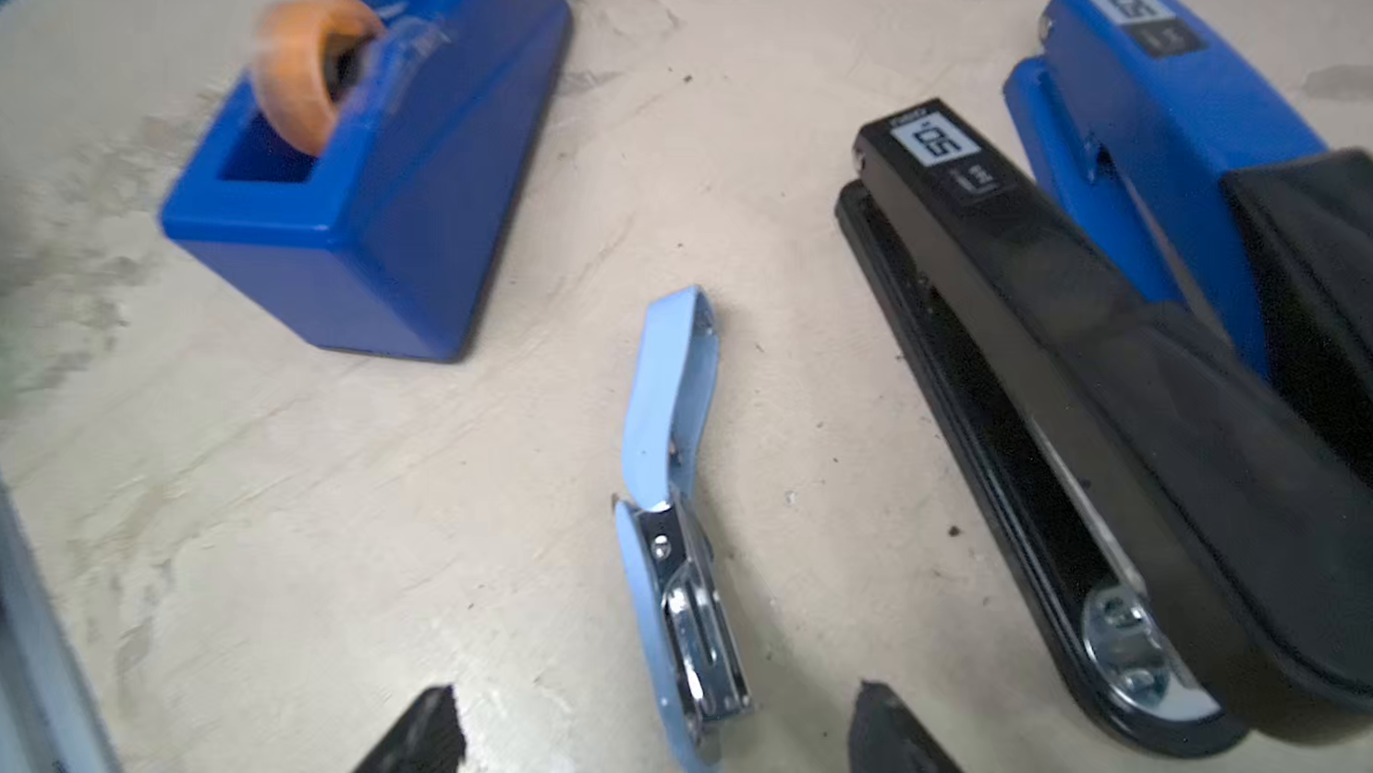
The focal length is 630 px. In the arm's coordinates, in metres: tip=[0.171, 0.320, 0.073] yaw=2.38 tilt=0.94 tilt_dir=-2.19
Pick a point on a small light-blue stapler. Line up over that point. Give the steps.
Small light-blue stapler: at (671, 421)
Spot straight below the gripper: (688, 722)
Error right in the image ≈ -0.002 m
Error up in the image ≈ 0.063 m
Image right, in the arm's axes = (cos(yaw), sin(yaw)) = (cos(2.38), sin(2.38)) = (-0.724, 0.690)
Image up, in the arm's axes = (-sin(yaw), cos(yaw)) = (-0.690, -0.724)
Move = error right × image right + error up × image up = -0.002 × (-0.724, 0.690) + 0.063 × (-0.690, -0.724) = (-0.042, -0.047) m
Goal = tip + move = (0.171, 0.320) + (-0.042, -0.047) = (0.129, 0.273) m
Length of the move = √((-0.042)² + (-0.047)²) = 0.063 m
Lined up before the move (within 0.02 m)? 0.063 ≥ 0.02, so no
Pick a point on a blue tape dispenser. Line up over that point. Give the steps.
Blue tape dispenser: at (394, 211)
Spot straight below the gripper: (688, 722)
Error right in the image ≈ -0.071 m
Error up in the image ≈ 0.112 m
Image right, in the arm's axes = (cos(yaw), sin(yaw)) = (cos(2.38), sin(2.38)) = (-0.724, 0.690)
Image up, in the arm's axes = (-sin(yaw), cos(yaw)) = (-0.690, -0.724)
Move = error right × image right + error up × image up = -0.071 × (-0.724, 0.690) + 0.112 × (-0.690, -0.724) = (-0.026, -0.130) m
Goal = tip + move = (0.171, 0.320) + (-0.026, -0.130) = (0.145, 0.190) m
Length of the move = √((-0.026)² + (-0.130)²) = 0.133 m
Lined up before the move (within 0.02 m)? 0.133 ≥ 0.02, so no
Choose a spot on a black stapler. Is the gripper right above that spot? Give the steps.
Black stapler: at (1123, 384)
Spot straight below the gripper: (688, 722)
Error right in the image ≈ 0.083 m
Error up in the image ≈ 0.049 m
Image right, in the arm's axes = (cos(yaw), sin(yaw)) = (cos(2.38), sin(2.38)) = (-0.724, 0.690)
Image up, in the arm's axes = (-sin(yaw), cos(yaw)) = (-0.690, -0.724)
Move = error right × image right + error up × image up = 0.083 × (-0.724, 0.690) + 0.049 × (-0.690, -0.724) = (-0.094, 0.022) m
Goal = tip + move = (0.171, 0.320) + (-0.094, 0.022) = (0.077, 0.342) m
Length of the move = √((-0.094)² + 0.022²) = 0.097 m
Lined up (within 0.02 m)? 0.097 ≥ 0.02, so no
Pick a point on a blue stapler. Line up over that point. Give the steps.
Blue stapler: at (1160, 104)
Spot straight below the gripper: (688, 722)
Error right in the image ≈ 0.115 m
Error up in the image ≈ 0.117 m
Image right, in the arm's axes = (cos(yaw), sin(yaw)) = (cos(2.38), sin(2.38)) = (-0.724, 0.690)
Image up, in the arm's axes = (-sin(yaw), cos(yaw)) = (-0.690, -0.724)
Move = error right × image right + error up × image up = 0.115 × (-0.724, 0.690) + 0.117 × (-0.690, -0.724) = (-0.164, -0.005) m
Goal = tip + move = (0.171, 0.320) + (-0.164, -0.005) = (0.007, 0.315) m
Length of the move = √((-0.164)² + (-0.005)²) = 0.164 m
Lined up before the move (within 0.02 m)? 0.164 ≥ 0.02, so no
